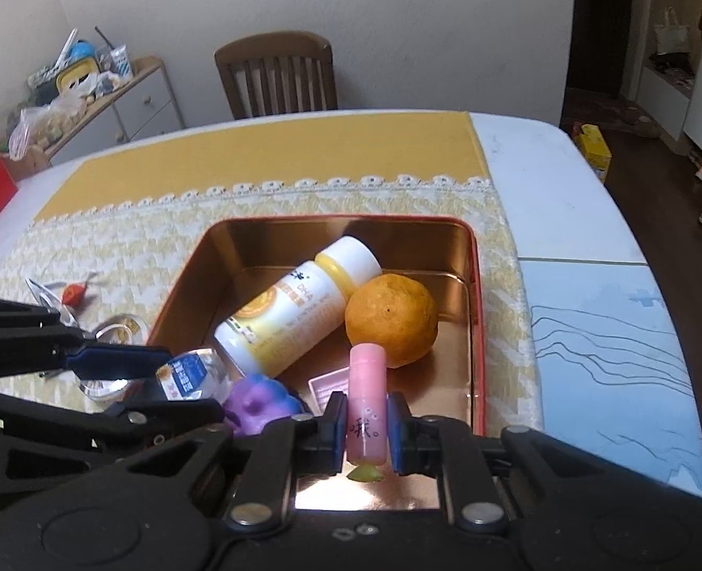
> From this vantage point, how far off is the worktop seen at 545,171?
37.3 centimetres
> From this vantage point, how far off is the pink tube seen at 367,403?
13.4 centimetres
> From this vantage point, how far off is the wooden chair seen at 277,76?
105.4 centimetres
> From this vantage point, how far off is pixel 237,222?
26.9 centimetres
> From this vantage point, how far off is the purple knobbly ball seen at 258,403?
17.7 centimetres
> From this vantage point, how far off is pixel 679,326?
99.6 centimetres
